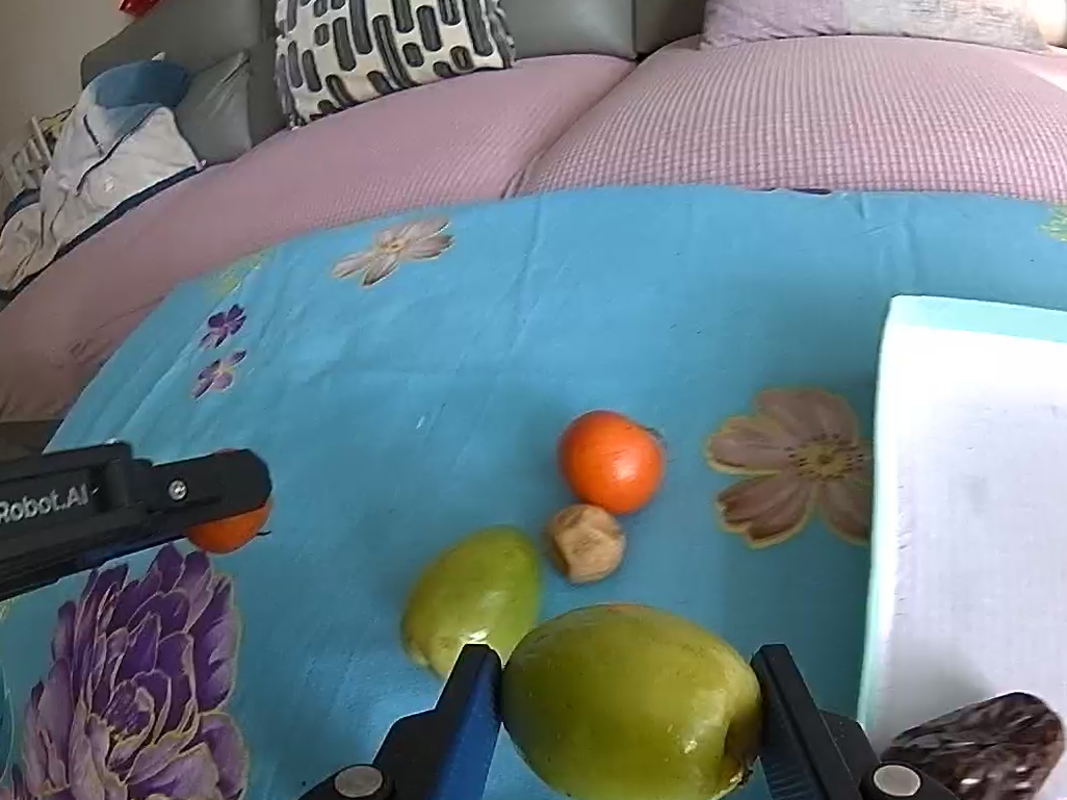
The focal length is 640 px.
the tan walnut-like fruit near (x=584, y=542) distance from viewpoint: 19.0 cm.
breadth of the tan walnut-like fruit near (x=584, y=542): 2.3 cm.
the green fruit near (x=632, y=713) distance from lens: 9.6 cm.
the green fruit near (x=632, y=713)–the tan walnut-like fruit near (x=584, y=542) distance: 9.8 cm.
